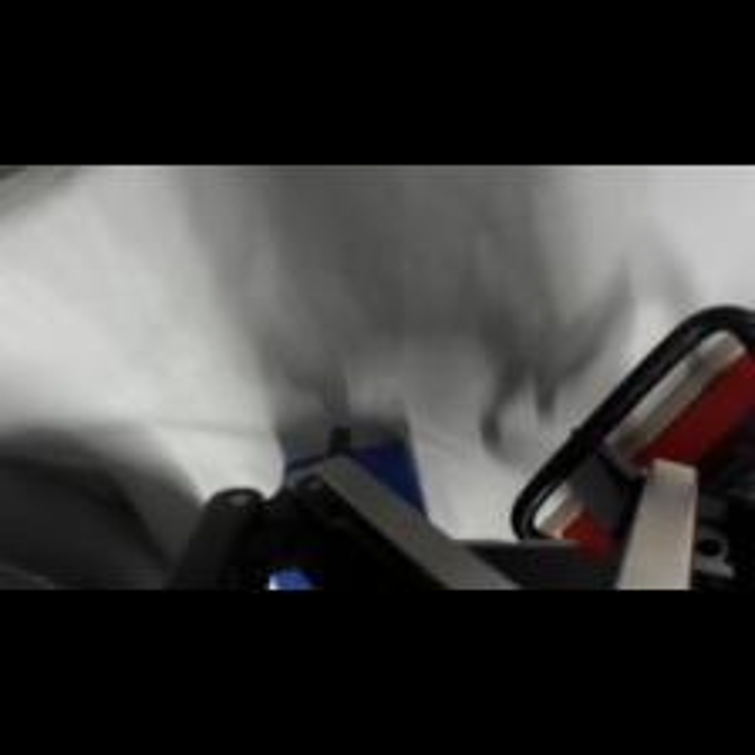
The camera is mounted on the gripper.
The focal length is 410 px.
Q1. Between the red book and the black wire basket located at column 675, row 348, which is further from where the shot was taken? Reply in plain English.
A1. I'd go with the red book.

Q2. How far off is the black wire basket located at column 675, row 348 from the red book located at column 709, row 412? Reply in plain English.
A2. It's about 6.7 centimeters.

